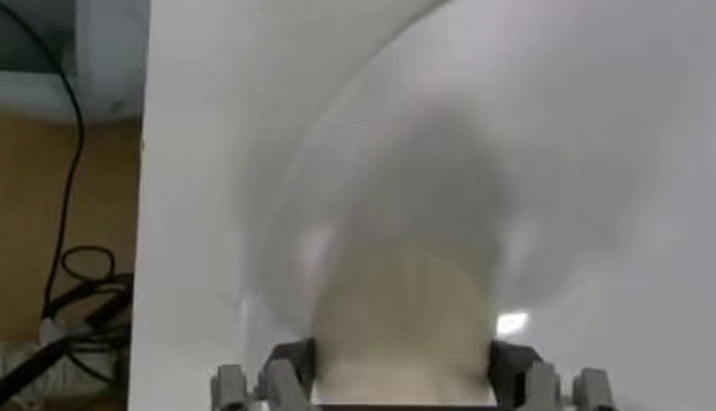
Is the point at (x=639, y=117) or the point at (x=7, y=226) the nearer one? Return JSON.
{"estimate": "point at (x=639, y=117)"}
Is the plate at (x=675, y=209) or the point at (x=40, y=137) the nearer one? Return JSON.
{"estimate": "plate at (x=675, y=209)"}
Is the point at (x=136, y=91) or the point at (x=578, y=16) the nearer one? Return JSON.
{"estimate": "point at (x=578, y=16)"}
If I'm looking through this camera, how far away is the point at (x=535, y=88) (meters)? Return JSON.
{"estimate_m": 0.232}
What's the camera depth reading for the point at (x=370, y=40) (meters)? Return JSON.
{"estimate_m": 0.249}
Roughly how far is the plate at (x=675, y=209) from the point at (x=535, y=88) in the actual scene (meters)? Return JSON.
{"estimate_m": 0.080}
